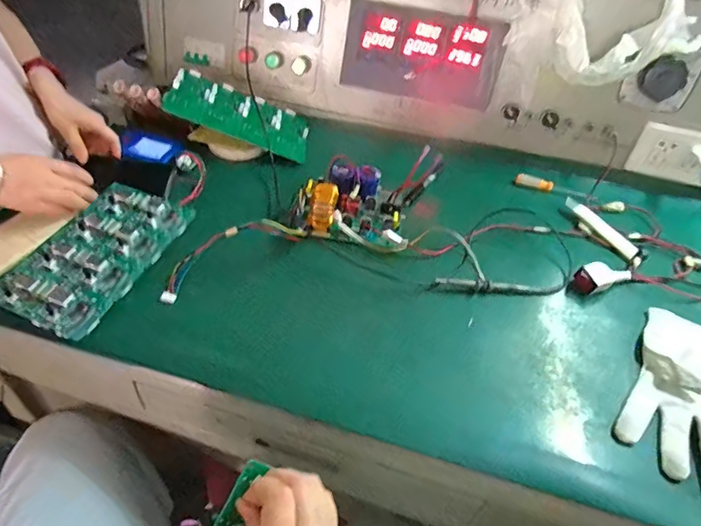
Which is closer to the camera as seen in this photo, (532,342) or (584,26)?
(532,342)

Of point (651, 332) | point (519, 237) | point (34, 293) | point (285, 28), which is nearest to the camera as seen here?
point (34, 293)

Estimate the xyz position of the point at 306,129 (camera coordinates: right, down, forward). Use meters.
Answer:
(-0.080, -0.236, 0.827)

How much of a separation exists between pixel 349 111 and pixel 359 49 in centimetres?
10.2

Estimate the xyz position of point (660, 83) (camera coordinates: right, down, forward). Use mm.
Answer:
(448, -260, 723)

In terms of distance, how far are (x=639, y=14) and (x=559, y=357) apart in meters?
0.50

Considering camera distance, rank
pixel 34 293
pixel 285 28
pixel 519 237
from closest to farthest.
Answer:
pixel 34 293
pixel 519 237
pixel 285 28

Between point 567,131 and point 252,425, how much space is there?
656 mm

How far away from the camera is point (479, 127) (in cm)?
81.3

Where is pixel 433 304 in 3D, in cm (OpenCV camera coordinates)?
(10.0, 5.1, 59.4)

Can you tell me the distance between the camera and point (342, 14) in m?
0.78

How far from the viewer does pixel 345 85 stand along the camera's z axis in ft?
2.72

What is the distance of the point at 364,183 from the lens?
692mm

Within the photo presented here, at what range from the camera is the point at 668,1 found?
2.181ft

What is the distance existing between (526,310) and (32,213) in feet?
2.07

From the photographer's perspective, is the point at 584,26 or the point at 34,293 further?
the point at 584,26

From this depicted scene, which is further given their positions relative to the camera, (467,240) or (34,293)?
(467,240)

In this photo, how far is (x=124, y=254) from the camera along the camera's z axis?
22.37 inches

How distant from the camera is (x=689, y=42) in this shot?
677 millimetres

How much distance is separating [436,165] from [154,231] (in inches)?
18.10

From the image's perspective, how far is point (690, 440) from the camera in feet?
1.62

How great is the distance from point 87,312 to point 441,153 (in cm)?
59.5

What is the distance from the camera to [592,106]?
76.4 centimetres
